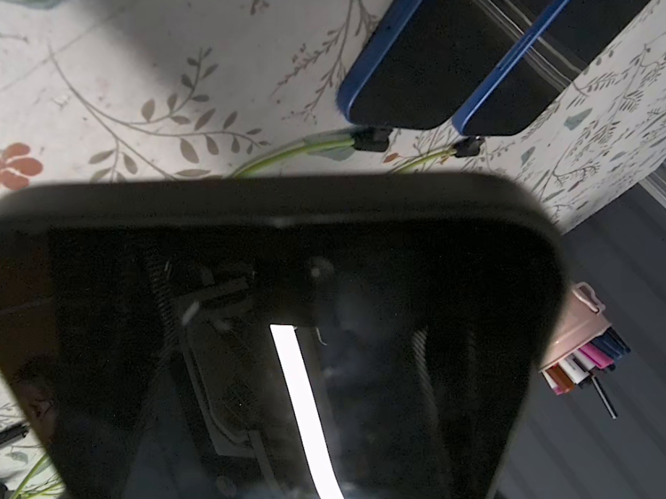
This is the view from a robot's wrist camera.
From where the picture was taken, the point at (82, 19) is about 9.9 centimeters away.
The vector from the point at (82, 19) to the point at (653, 159) has a length of 69.0 centimeters.
In camera coordinates, the point at (560, 74) has a depth of 25.2 centimeters.
The distance separating the point at (560, 74) and the point at (570, 348) is roughly 37.6 centimeters.
The range from the camera to the point at (24, 15) is 9.1 centimeters.
The point at (24, 15) lies at a distance from the point at (604, 5) of about 22.6 centimeters.
